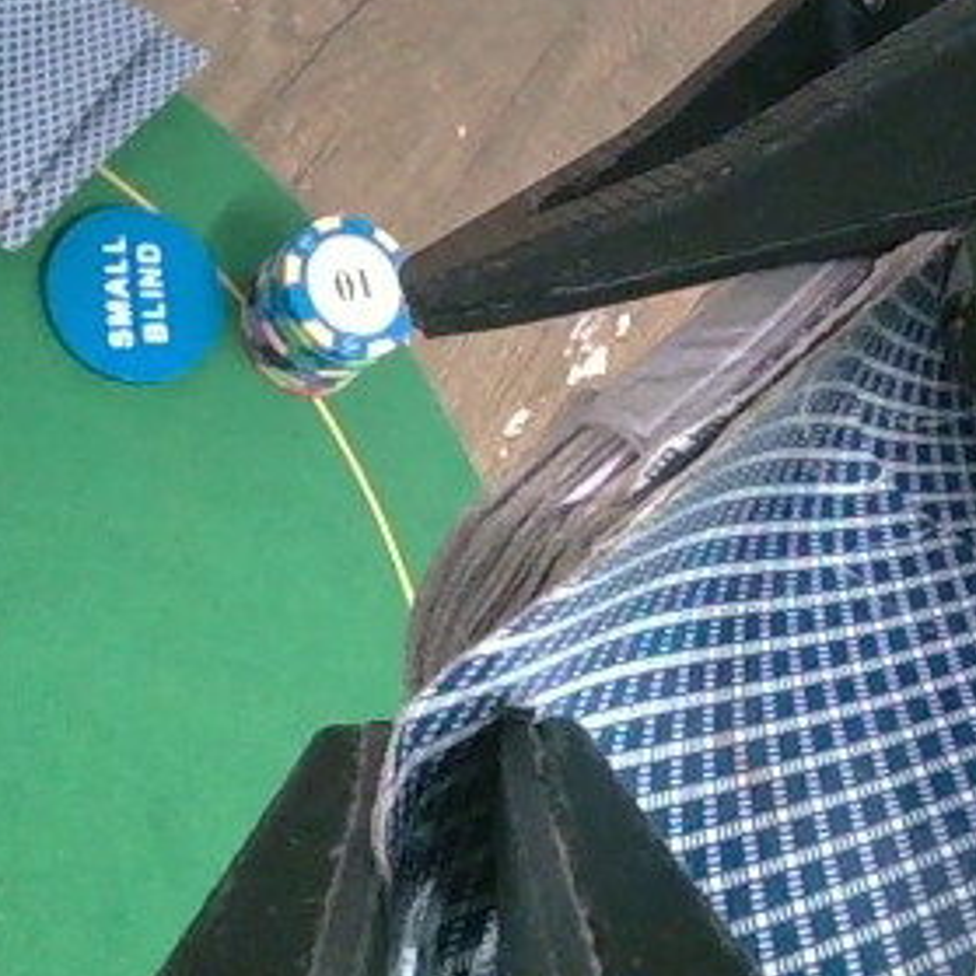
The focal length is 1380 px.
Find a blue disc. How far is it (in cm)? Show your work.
Location: (134, 306)
Endpoints: (43, 295), (218, 295)
Size in pixels = 218 - 43 = 175 px
True size ≈ 4.7 cm
Depth = focal length × true size / size in pixels = 1380 × 4.7 / 175 = 37.1 cm
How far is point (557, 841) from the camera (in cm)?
7.3
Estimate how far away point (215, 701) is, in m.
0.345
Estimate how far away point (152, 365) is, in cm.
36.1
